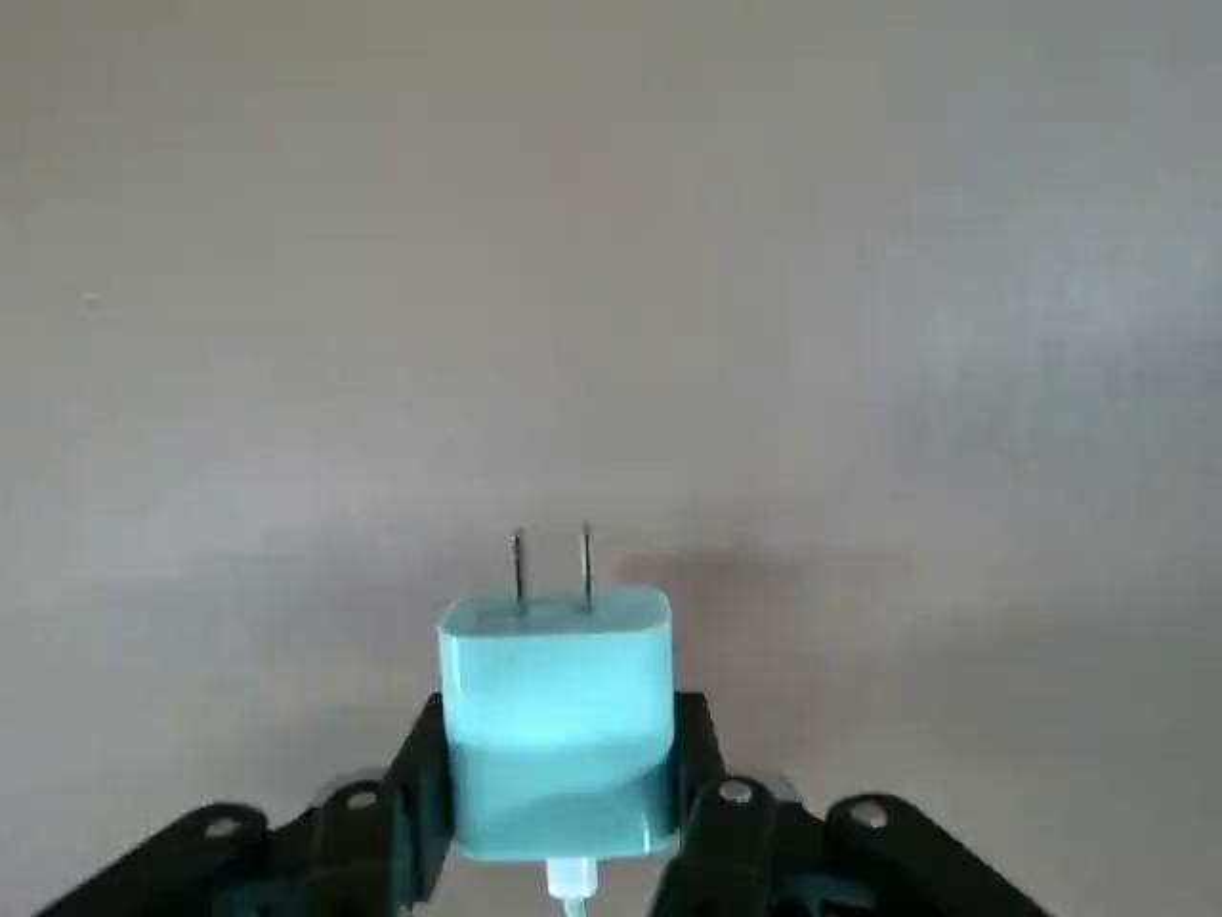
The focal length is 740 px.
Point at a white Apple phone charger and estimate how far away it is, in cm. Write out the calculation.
Pixel: (556, 717)
Opposite edges: (446, 724), (673, 718)
Size in the image = √((673 − 446)² + (724 − 718)²) = 227 px
Actual size ≈ 4.0 cm
Depth = focal length × actual size ÷ size in the image = 740 × 4.0 ÷ 227 = 13.0 cm
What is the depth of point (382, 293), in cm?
20.7
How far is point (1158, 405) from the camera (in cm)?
17.6
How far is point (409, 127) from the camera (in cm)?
20.6
